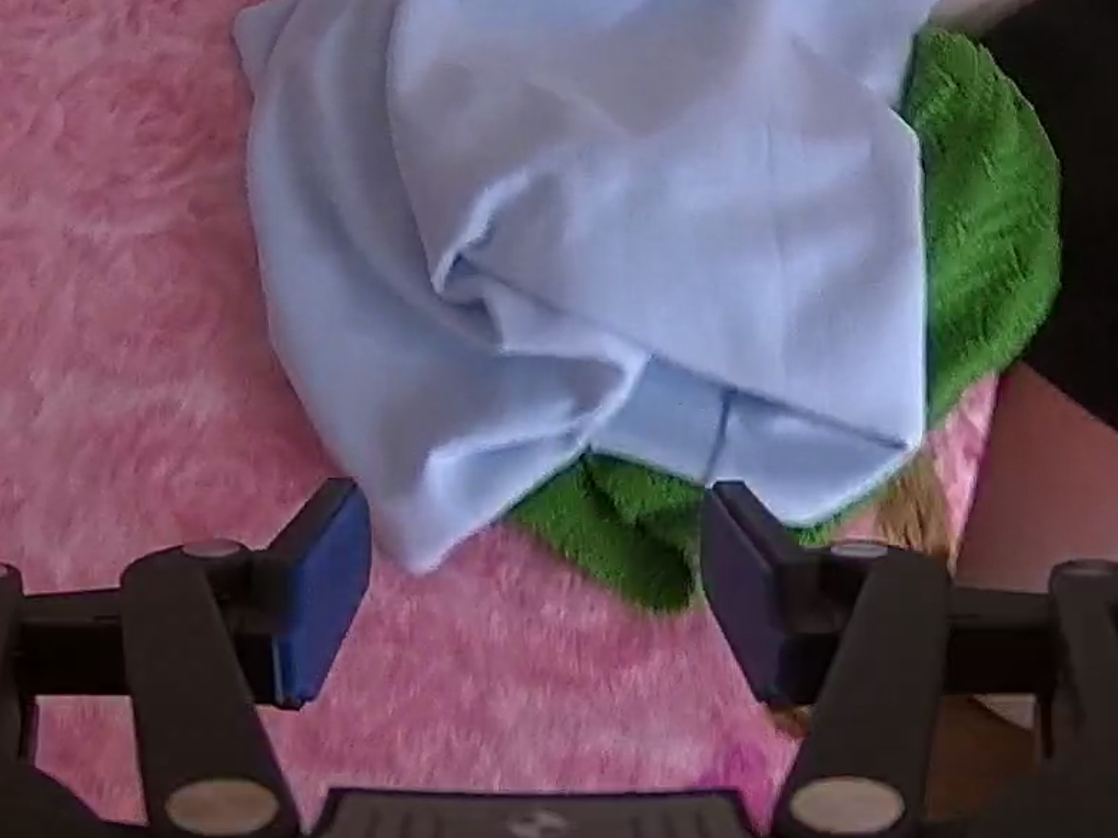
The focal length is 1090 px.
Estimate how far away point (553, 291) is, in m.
0.403
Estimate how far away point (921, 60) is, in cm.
49.3
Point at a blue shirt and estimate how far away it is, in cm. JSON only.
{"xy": [615, 220], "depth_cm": 40.4}
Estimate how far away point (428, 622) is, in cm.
42.5
